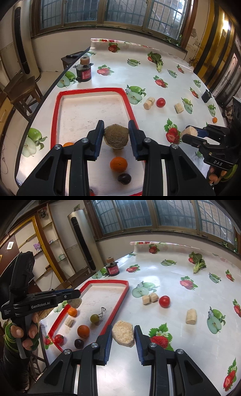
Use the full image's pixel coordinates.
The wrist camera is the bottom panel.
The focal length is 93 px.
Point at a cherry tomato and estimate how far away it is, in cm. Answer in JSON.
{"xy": [59, 338], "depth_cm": 22.4}
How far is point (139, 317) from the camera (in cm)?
24.7
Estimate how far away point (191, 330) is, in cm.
17.7
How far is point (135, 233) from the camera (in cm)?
114.6
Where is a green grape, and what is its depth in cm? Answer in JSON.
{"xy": [94, 318], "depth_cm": 25.4}
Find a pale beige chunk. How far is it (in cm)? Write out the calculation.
Location: (123, 336)
Opposite edges: (111, 330), (133, 336)
Apparent size = √((133 - 111)² + (336 - 330)²) = 23 px
Actual size ≈ 2.7 cm
Distance from the camera = focal length × actual size / apparent size = 93 × 2.7 / 23 = 10.9 cm
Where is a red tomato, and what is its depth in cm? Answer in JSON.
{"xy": [164, 301], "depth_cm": 23.0}
